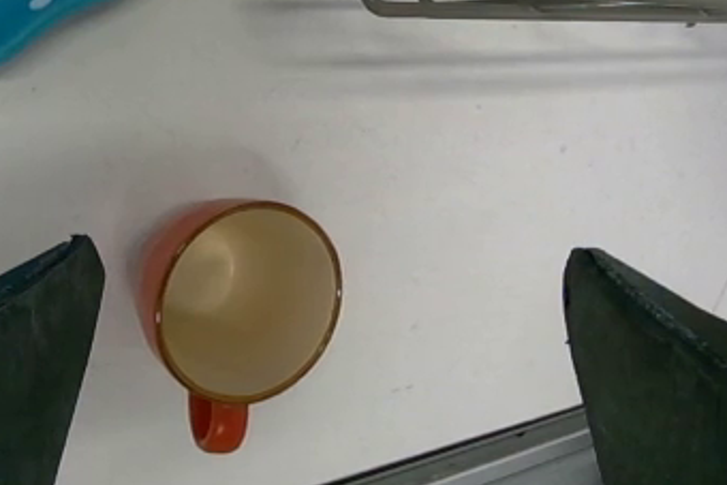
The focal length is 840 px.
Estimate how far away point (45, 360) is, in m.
0.124
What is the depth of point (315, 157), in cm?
33.4
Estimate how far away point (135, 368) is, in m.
0.302
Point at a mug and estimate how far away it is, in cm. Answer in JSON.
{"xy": [240, 274], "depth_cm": 31.0}
